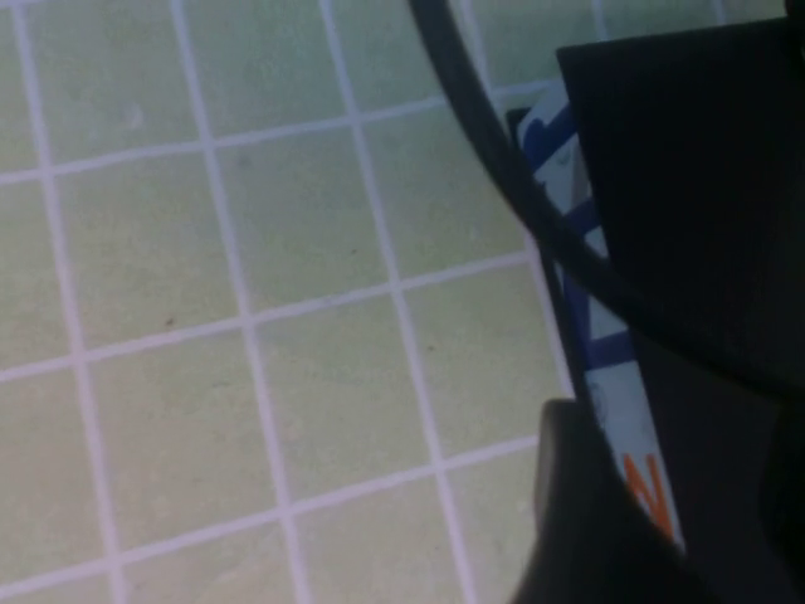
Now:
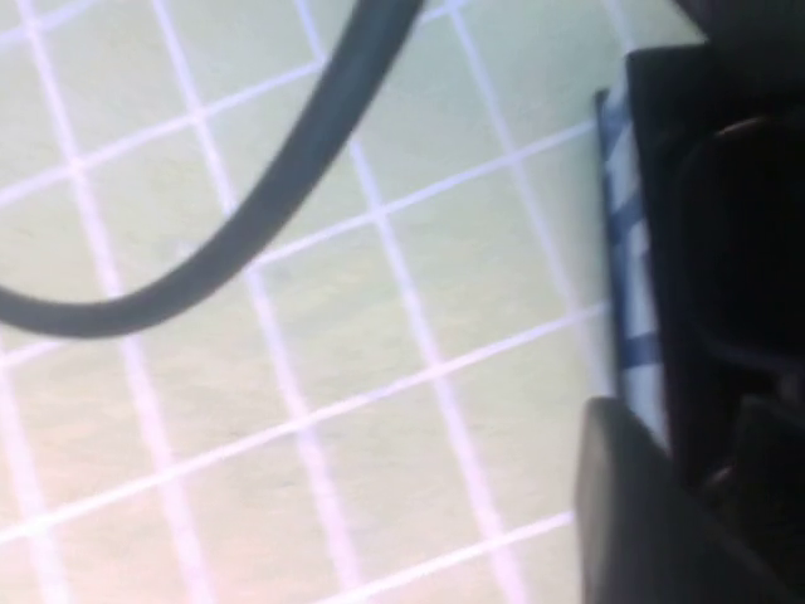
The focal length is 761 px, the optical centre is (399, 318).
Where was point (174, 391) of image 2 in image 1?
[99, 266]
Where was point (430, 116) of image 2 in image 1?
[418, 36]
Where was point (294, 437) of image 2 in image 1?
[238, 334]
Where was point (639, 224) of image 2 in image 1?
moved
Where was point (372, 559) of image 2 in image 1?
[307, 472]
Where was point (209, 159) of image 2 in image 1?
[176, 25]
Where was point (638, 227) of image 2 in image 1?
moved
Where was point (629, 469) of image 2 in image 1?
on the gripper
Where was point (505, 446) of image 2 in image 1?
[456, 370]
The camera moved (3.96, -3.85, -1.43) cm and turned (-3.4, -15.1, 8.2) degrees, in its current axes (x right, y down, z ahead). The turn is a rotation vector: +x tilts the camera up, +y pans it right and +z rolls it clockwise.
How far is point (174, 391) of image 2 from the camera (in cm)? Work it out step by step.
Match in image 1: (99, 266)
Lens distortion: small
With the camera's turn undone = (99, 266) rotated by (3.4, 15.1, -8.2) degrees = (305, 252)
Parallax in y = 252 − 391 = -139 px
Pixels from centre = 252 − 318 = -66 px
Depth = (focal length × move down − pixels from centre × move ahead) / parallax = (761 × (-3.85) − (-66) × (-1.43)) / (-139) = (-2929.85 − 94.38) / (-139) = -3024.23 / (-139) = 21.8 cm
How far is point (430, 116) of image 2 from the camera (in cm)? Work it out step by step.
Match in image 1: (418, 36)
Lens distortion: small
With the camera's turn undone = (418, 36) rotated by (3.4, 15.1, -8.2) degrees = (580, -43)
Parallax in y = -43 − 116 = -159 px
Pixels from centre = -43 − 318 = -361 px
Depth = (focal length × move down − pixels from centre × move ahead) / parallax = (761 × (-3.85) − (-361) × (-1.43)) / (-159) = (-2929.85 − 516.23) / (-159) = -3446.08 / (-159) = 21.7 cm
